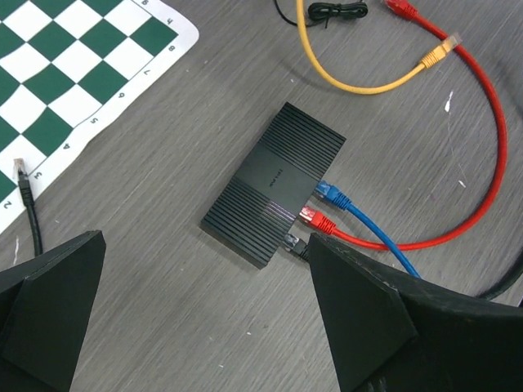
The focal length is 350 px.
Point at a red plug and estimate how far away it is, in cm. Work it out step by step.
Position in the image: (314, 218)
Opposite edges: (301, 212), (335, 229)
Size in pixels = sqrt((335 - 301)^2 + (229 - 212)^2) = 38 px
Real size ≈ 3.2 cm
Depth = focal length * real size / size in pixels = 350 * 3.2 / 38 = 29.5 cm
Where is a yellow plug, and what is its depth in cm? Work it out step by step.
Position in the image: (449, 44)
Opposite edges: (424, 65), (458, 36)
Size in pixels = sqrt((458 - 424)^2 + (65 - 36)^2) = 45 px
Real size ≈ 4.7 cm
Depth = focal length * real size / size in pixels = 350 * 4.7 / 45 = 36.6 cm
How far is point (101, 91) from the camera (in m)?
0.349
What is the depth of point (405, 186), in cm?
33.8
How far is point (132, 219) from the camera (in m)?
0.318
